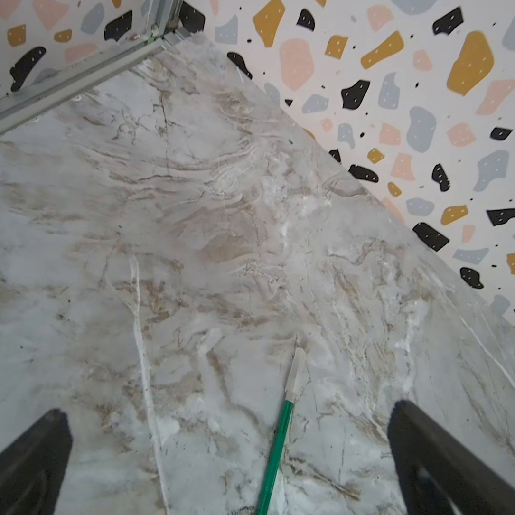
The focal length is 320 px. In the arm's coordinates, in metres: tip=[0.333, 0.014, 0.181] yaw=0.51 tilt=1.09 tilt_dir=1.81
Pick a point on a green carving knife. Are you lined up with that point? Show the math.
Green carving knife: at (300, 351)
Going straight down, the gripper lands at: (114, 441)
Gap right in the image ≈ 0.163 m
Gap up in the image ≈ 0.072 m
Image right, in the arm's axes = (cos(yaw), sin(yaw)) = (cos(0.51), sin(0.51)) = (0.873, 0.488)
Image up, in the arm's axes = (-sin(yaw), cos(yaw)) = (-0.488, 0.873)
Move = gap right * image right + gap up * image up = 0.163 * (0.873, 0.488) + 0.072 * (-0.488, 0.873) = (0.107, 0.142) m
Target = tip + move = (0.333, 0.014) + (0.107, 0.142) = (0.440, 0.156) m
Distance to move = sqrt(0.107^2 + 0.142^2) = 0.178 m
Lined up (within 0.02 m)? 0.178 >= 0.02, so no
